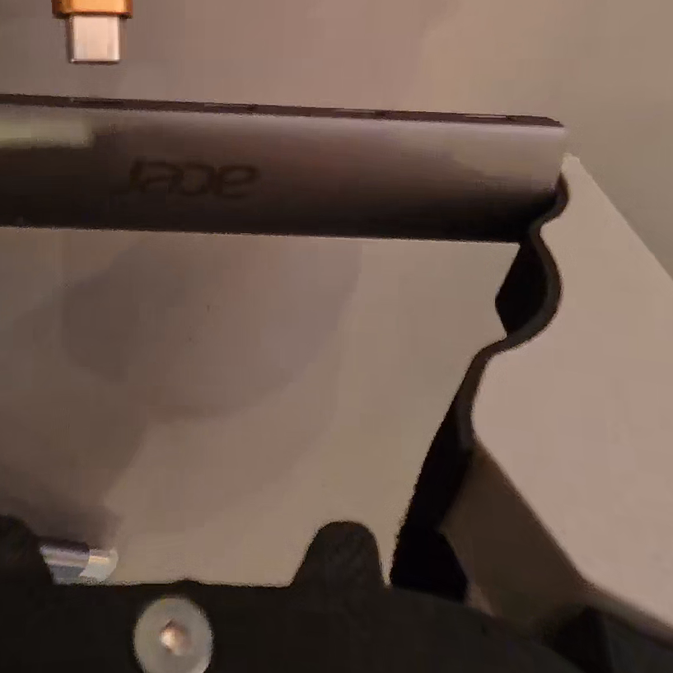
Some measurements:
**Give me the depth of the surface at x=209, y=533. In inches, please. Number only.**
8.1

**Pick the nearer of the surface at x=509, y=483 and the surface at x=271, y=329.**
surface at x=509, y=483

**depth of the surface at x=506, y=148
In inches, please. Number only.**
4.4

**Is the surface at x=270, y=137 less than 3 in away from where the picture was taken? Return a boolean.**
False

**How far back from the lens is the surface at x=314, y=100 in inches? Number only.**
7.7

